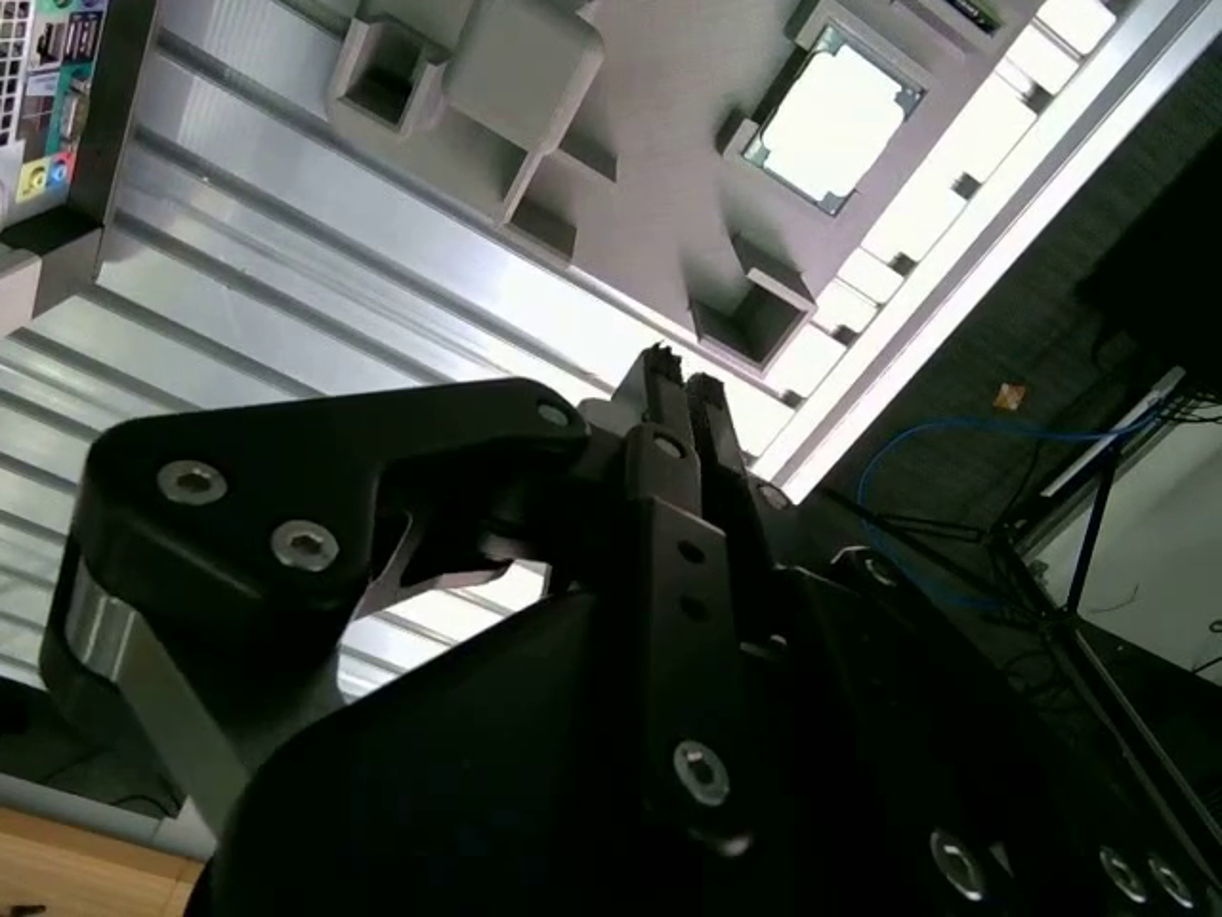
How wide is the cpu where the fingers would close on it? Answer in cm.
4.4 centimeters.

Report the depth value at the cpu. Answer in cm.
28.3 centimeters.

